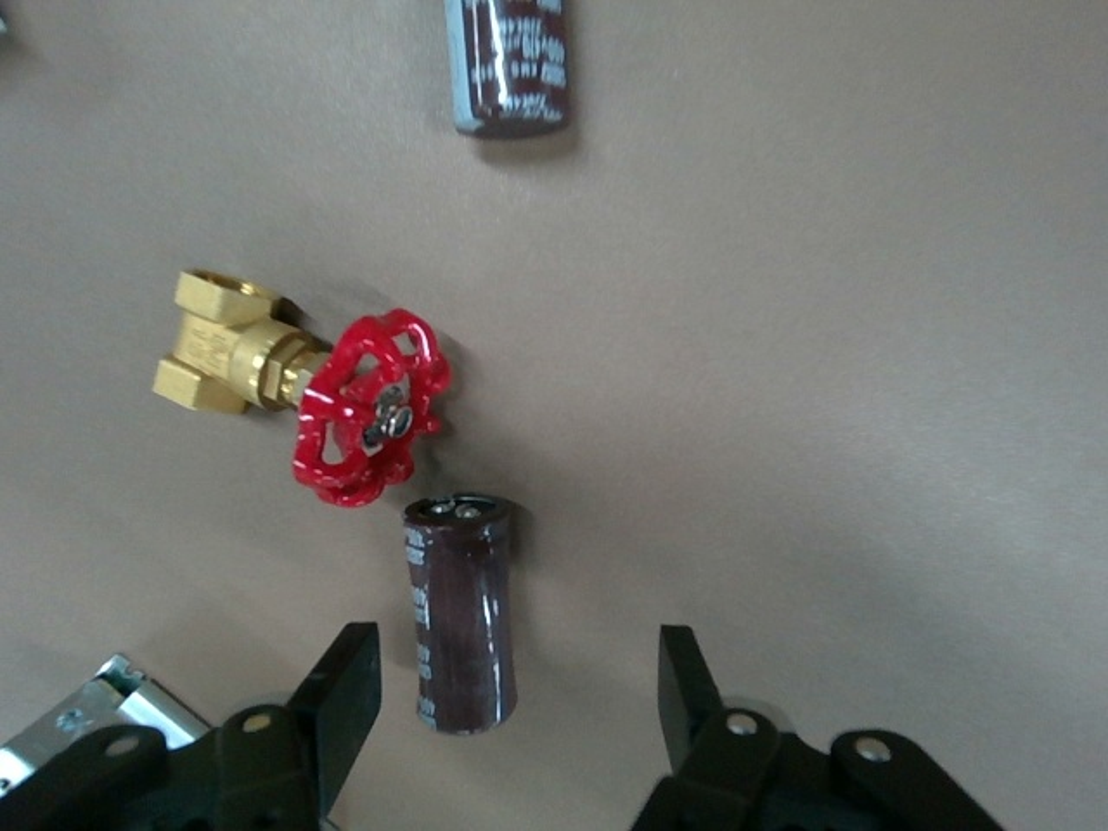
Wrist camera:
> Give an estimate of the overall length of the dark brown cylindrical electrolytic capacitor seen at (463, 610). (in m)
0.066
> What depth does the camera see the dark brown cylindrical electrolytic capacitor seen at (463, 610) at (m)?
0.178
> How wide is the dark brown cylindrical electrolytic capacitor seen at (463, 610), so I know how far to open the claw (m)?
0.026
